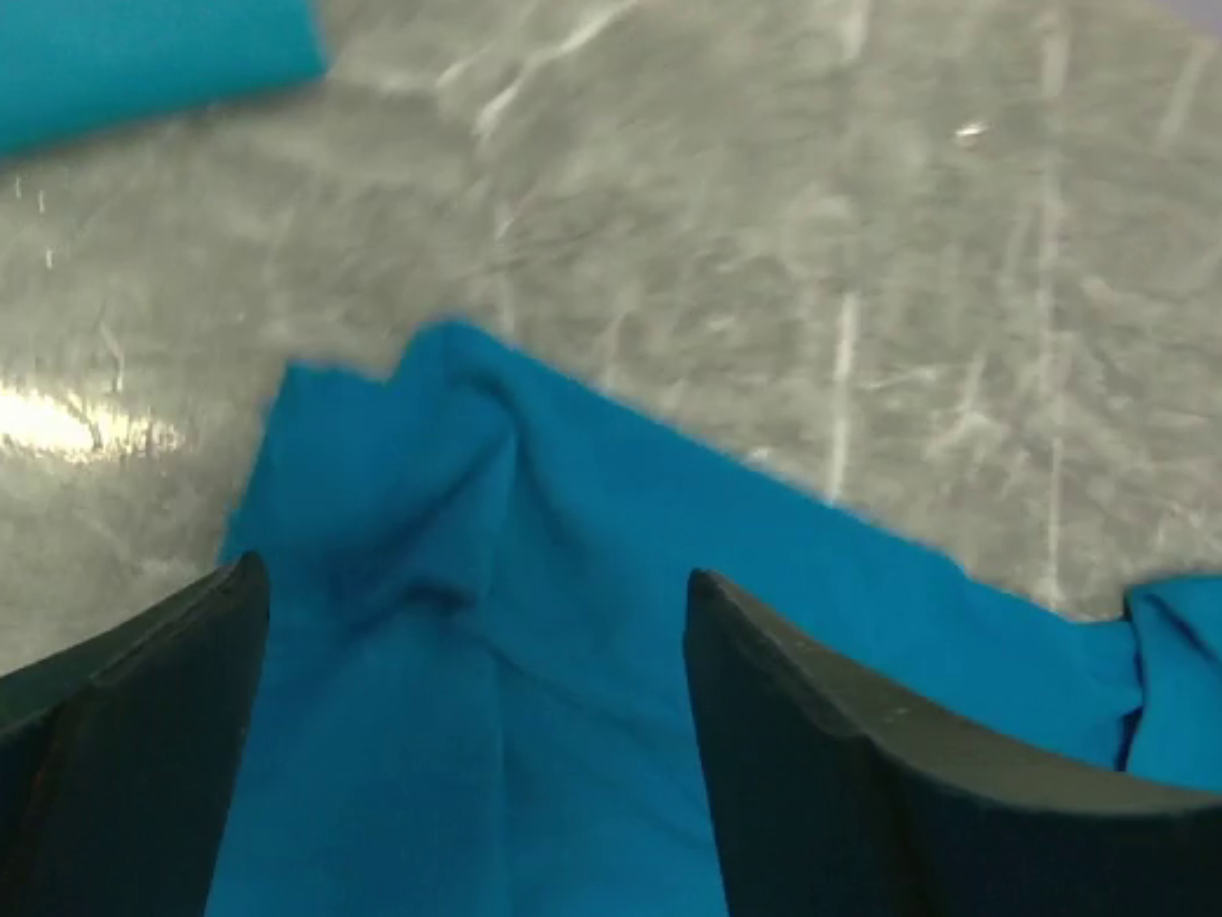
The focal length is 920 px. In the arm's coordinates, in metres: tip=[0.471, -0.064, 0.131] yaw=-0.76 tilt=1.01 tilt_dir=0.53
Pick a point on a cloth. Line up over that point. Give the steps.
Cloth: pixel (470, 840)
Going straight down, the gripper lands at: (332, 565)
Offset right in the picture ≈ 0.043 m
Offset up in the picture ≈ -0.080 m
Picture right, in the arm's axes = (cos(yaw), sin(yaw)) = (cos(-0.76), sin(-0.76)) = (0.725, -0.689)
Picture up, in the arm's axes = (-sin(yaw), cos(yaw)) = (0.689, 0.725)
Move = offset right × picture right + offset up × picture up = 0.043 × (0.725, -0.689) + (-0.080) × (0.689, 0.725) = (-0.024, -0.088) m
Target = tip + move = (0.471, -0.064) + (-0.024, -0.088) = (0.447, -0.152) m
Distance to move = √((-0.024)² + (-0.088)²) = 0.091 m
Lined up before moving (within 0.02 m)? 0.091 ≥ 0.02, so no
